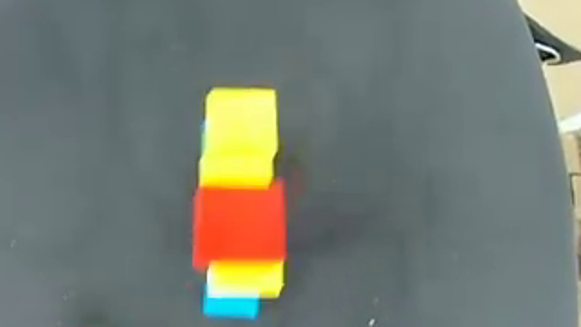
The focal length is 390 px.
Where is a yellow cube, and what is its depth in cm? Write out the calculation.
Position in the image: (229, 278)
Edge pixels: (207, 278), (282, 278)
Size in pixels = 282 - 207 = 75 px
Actual size ~ 3.1 cm
Depth = focal length * actual size / size in pixels = 390 * 3.1 / 75 = 16.1 cm
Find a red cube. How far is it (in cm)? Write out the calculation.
Position in the image: (240, 226)
Edge pixels: (195, 229), (283, 220)
Size in pixels = sqrt((283 - 195)**2 + (229 - 220)**2) = 88 px
Actual size ~ 3.4 cm
Depth = focal length * actual size / size in pixels = 390 * 3.4 / 88 = 15.1 cm
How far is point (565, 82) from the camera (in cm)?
117.8
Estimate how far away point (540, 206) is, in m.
0.268
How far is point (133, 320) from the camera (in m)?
0.230
